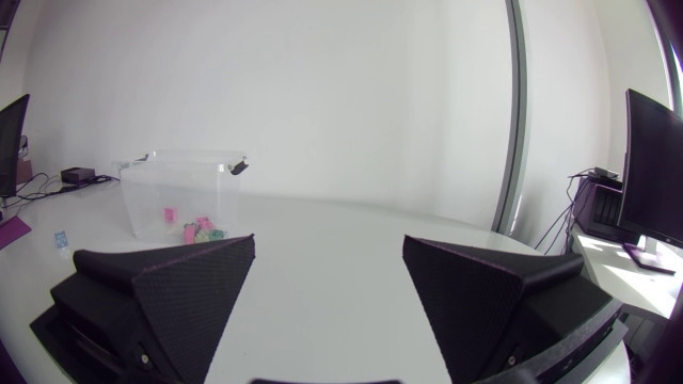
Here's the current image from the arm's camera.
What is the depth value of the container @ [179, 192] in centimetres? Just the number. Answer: 38
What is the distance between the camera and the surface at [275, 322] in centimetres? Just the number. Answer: 27
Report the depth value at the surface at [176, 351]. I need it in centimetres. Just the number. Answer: 4
